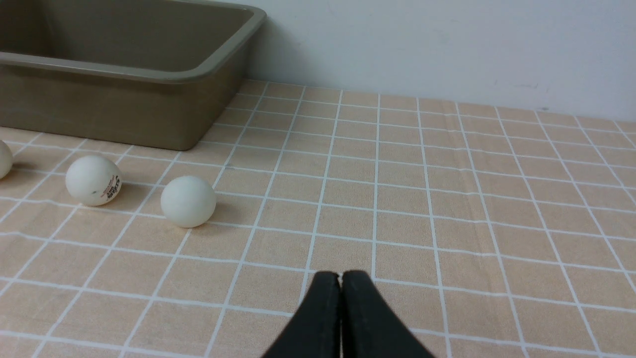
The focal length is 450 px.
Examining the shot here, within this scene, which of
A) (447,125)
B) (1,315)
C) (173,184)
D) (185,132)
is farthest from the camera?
(447,125)

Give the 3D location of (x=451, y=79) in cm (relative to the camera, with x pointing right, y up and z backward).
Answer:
(15.2, 13.3, -55.7)

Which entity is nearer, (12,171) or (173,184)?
(173,184)

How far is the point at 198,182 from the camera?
341 millimetres

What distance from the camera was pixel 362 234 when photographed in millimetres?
358

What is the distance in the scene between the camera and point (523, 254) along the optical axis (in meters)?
0.351

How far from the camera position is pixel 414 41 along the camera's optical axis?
1.761 feet

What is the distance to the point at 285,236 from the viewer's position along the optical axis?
13.82 inches

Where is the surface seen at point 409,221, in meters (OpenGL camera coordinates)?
(0.068, -0.029, -0.375)

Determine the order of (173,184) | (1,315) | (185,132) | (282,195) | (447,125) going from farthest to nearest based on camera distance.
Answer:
(447,125)
(185,132)
(282,195)
(173,184)
(1,315)

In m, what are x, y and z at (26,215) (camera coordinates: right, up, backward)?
(-0.235, -0.022, -0.352)

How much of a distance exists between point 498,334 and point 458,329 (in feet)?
0.083

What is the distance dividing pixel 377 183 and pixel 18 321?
28.6 cm

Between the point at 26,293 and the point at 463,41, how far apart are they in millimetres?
488

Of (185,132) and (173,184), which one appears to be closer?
(173,184)

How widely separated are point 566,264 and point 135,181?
0.360 meters

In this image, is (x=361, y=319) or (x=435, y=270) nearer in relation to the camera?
(x=361, y=319)

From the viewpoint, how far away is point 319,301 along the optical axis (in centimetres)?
9.6

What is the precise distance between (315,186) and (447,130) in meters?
0.190

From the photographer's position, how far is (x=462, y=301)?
31.0 centimetres

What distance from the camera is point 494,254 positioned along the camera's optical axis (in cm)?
34.9

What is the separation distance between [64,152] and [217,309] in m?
0.247

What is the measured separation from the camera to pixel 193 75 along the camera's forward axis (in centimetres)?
36.6
